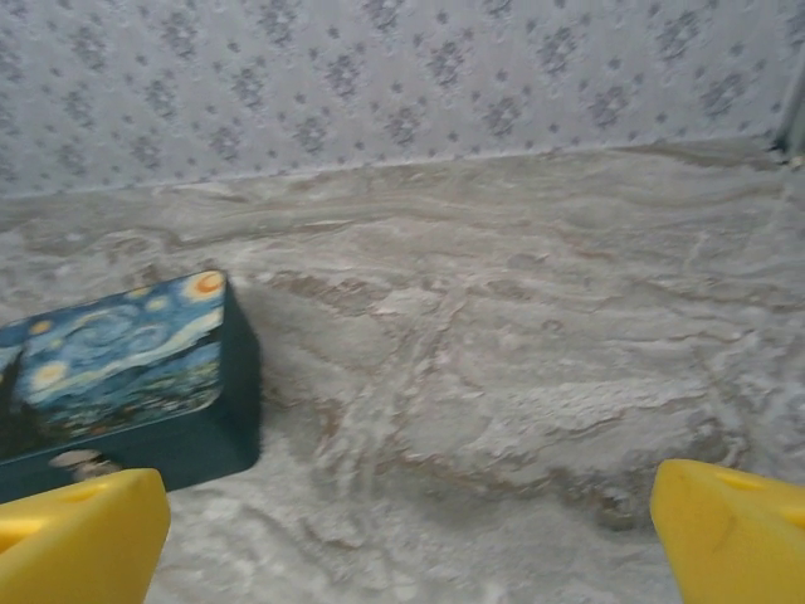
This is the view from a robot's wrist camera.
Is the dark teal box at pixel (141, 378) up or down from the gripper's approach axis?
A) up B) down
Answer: B
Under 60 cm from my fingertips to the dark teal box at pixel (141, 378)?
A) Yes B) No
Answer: A
